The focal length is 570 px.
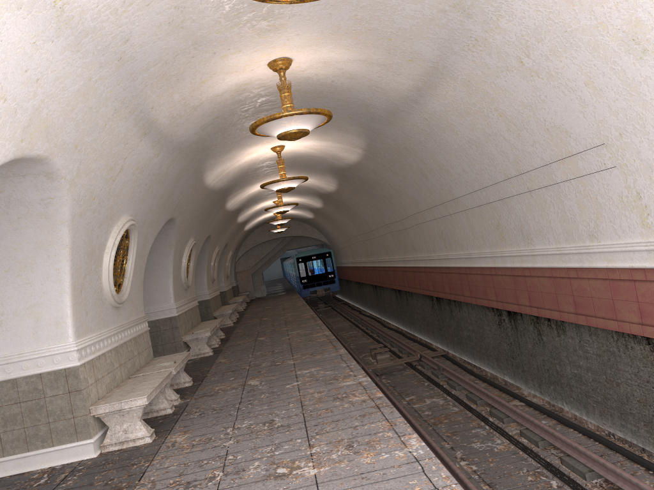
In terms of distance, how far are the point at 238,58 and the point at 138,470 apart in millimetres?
4342

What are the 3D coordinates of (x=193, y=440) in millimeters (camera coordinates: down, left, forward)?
(2026, 1378, 5861)

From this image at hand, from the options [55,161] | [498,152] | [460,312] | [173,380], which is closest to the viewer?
[55,161]

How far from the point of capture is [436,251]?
11827 mm

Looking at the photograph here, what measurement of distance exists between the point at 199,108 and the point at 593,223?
15.8ft

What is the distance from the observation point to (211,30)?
532 centimetres

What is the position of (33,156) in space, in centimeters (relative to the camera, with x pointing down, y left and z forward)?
(-71, 234, 451)

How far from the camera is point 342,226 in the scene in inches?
891

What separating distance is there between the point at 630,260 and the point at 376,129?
5037mm

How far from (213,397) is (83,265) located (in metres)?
2.62

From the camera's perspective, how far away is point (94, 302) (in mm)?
6741

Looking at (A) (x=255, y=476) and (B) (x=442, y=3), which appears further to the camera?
(B) (x=442, y=3)

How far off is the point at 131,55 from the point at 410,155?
592 cm

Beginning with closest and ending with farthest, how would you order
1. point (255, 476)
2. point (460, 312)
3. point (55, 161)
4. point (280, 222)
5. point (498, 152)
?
point (255, 476), point (55, 161), point (498, 152), point (460, 312), point (280, 222)

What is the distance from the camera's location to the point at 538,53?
5.09 metres

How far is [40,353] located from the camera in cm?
592

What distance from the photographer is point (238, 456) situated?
5086 millimetres

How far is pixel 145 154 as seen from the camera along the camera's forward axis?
698 centimetres

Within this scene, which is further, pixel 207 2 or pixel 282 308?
pixel 282 308

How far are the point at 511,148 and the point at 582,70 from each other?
202cm

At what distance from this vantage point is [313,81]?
7.68m

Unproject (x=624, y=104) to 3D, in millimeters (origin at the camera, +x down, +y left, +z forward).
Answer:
(-1172, -2475, 4715)

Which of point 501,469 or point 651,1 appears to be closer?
point 651,1
